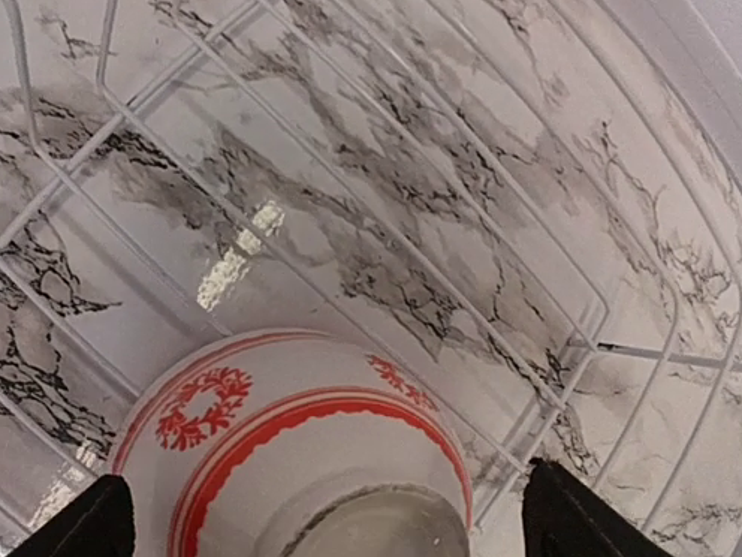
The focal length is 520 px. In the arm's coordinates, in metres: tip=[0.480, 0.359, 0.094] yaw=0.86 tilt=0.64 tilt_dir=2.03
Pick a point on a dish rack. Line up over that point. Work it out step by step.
Dish rack: at (587, 345)
Where the gripper would land: (325, 505)
Error right in the picture ≈ 0.151 m
Error up in the picture ≈ 0.019 m
Picture right, in the arm's axes = (cos(yaw), sin(yaw)) = (cos(0.86), sin(0.86)) = (0.652, 0.758)
Picture up, in the arm's axes = (-sin(yaw), cos(yaw)) = (-0.758, 0.652)
Move = error right · picture right + error up · picture up = 0.151 · (0.652, 0.758) + 0.019 · (-0.758, 0.652) = (0.084, 0.127) m
Target = tip + move = (0.480, 0.359) + (0.084, 0.127) = (0.564, 0.486) m
Length of the move = √(0.084² + 0.127²) = 0.152 m
Lined up already (within 0.02 m)? 0.152 ≥ 0.02, so no
